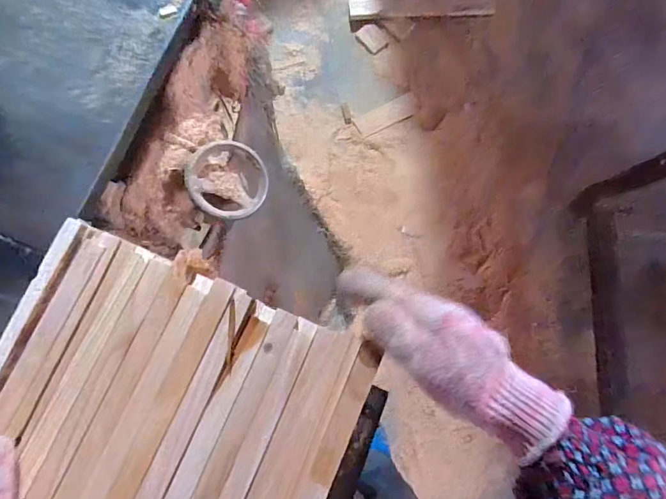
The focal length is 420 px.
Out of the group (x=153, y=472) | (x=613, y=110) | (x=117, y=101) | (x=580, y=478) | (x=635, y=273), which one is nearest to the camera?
(x=580, y=478)

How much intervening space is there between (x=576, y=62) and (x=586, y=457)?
4.593 ft

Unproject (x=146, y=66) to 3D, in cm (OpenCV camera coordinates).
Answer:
(-20.2, -19.9, 45.6)

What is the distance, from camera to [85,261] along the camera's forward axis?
35.0 cm

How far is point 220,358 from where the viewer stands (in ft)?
1.109

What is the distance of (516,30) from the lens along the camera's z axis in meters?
1.269

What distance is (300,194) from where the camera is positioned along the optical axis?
87.2cm

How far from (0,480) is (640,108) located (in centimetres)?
166.9

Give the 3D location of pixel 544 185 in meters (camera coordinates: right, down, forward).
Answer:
(0.626, -0.190, 1.246)

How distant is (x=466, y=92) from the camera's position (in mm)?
1239

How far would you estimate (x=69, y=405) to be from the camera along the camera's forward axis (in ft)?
1.083

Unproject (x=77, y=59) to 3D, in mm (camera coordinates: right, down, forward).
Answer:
(-278, -206, 456)

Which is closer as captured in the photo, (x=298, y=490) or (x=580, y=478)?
(x=580, y=478)

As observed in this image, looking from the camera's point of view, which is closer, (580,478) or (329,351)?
(580,478)

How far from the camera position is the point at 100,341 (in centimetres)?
33.9

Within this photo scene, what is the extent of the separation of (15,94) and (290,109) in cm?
87.2

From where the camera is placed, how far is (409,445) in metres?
1.155

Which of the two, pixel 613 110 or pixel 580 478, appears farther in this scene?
pixel 613 110

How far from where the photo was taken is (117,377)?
335 millimetres

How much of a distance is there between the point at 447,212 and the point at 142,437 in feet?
3.380

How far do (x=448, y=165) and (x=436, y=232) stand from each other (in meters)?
0.214

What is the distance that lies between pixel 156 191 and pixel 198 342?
238mm

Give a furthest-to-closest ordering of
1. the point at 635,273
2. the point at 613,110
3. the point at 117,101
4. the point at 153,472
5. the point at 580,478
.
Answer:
the point at 613,110, the point at 635,273, the point at 117,101, the point at 153,472, the point at 580,478
